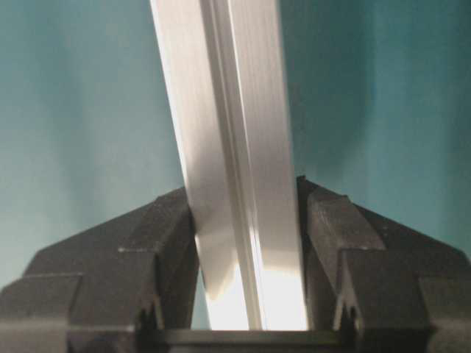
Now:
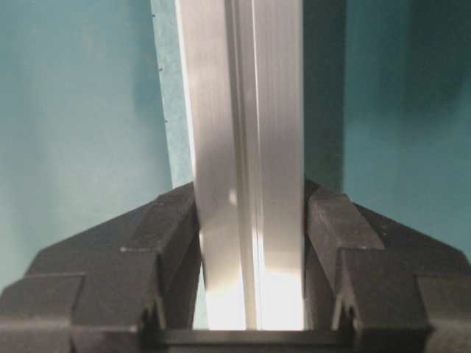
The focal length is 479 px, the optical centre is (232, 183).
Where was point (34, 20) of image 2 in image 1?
[77, 24]
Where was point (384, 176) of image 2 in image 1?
[335, 124]
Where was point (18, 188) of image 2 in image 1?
[67, 149]
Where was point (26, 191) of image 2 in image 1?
[73, 151]
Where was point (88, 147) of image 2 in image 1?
[117, 114]
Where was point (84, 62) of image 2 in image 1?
[112, 52]
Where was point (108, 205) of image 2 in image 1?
[134, 158]
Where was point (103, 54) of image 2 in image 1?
[125, 45]
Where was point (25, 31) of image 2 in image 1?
[70, 32]
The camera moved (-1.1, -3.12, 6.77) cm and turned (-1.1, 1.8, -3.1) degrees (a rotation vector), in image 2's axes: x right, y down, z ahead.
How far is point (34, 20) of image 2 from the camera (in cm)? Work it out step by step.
In image 1: (77, 24)
Lens distortion: small
With the camera's turn undone = (77, 24) rotated by (1.1, -1.8, 3.1) degrees = (68, 3)
Shift in x = 68 - 34 = 34 px
Pixels from centre = 68 - 232 = -164 px
Depth = (focal length * move right - pixels from centre * move ahead) / shift = (479 * (-1.1) - (-164) * 6.77) / 34 = (-526.9 - (-1110.28)) / 34 = 583.38 / 34 = 17.2 cm
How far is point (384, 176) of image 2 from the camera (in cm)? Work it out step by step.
In image 1: (335, 124)
Lens distortion: small
With the camera's turn undone = (335, 124) rotated by (1.1, -1.8, 3.1) degrees = (323, 120)
Shift in x = 323 - 384 = -61 px
Pixels from centre = 323 - 232 = 91 px
Depth = (focal length * move right - pixels from centre * move ahead) / shift = (479 * (-1.1) - 91 * 6.77) / (-61) = (-526.9 - 616.07) / (-61) = -1142.97 / (-61) = 18.7 cm
